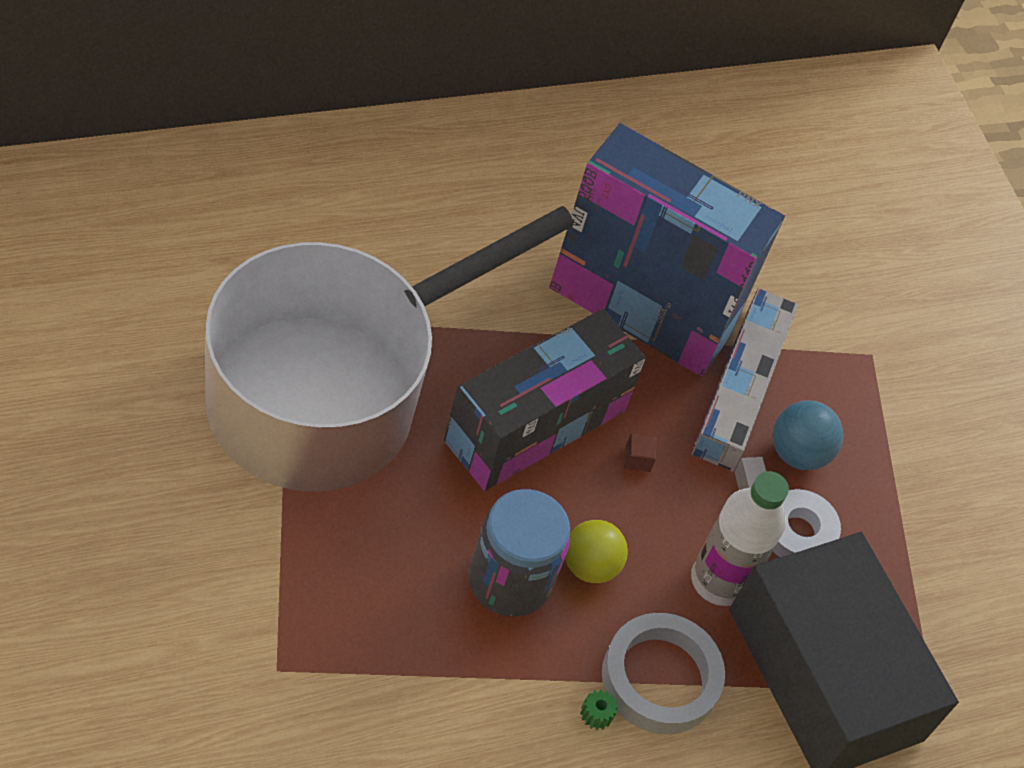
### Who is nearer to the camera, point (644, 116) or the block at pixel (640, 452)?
The block at pixel (640, 452) is the nearer one.

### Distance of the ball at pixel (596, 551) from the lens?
About 1.63 m.

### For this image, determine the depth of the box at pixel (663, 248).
Maybe 1.72 m.

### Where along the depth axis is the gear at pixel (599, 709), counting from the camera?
The gear at pixel (599, 709) sits about 1.61 m away.

